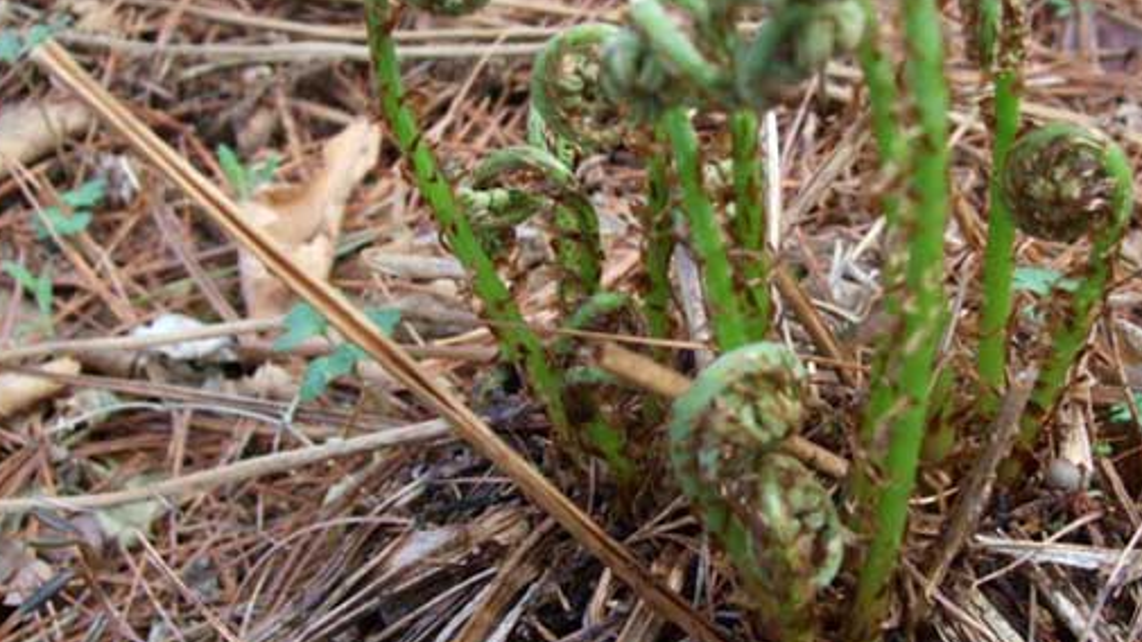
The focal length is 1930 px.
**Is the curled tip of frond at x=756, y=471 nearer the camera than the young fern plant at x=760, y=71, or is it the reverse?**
The young fern plant

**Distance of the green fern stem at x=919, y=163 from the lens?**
34.9 cm

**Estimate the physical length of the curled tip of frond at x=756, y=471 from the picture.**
5.0 cm

